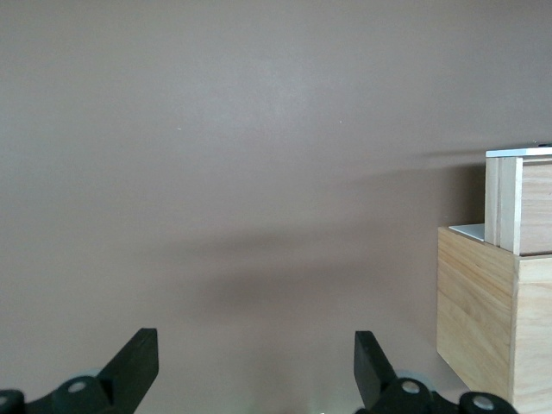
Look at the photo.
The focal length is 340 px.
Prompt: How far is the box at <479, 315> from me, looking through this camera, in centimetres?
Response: 51.5 centimetres.

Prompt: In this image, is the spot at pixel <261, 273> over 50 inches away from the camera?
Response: No.

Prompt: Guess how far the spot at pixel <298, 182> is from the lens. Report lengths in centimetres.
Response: 58.9 centimetres.

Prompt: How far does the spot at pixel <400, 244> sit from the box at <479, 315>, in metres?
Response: 0.168 metres.

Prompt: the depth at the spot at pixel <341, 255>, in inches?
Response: 24.3 inches.

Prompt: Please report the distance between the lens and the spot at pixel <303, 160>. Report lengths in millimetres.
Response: 583 millimetres.

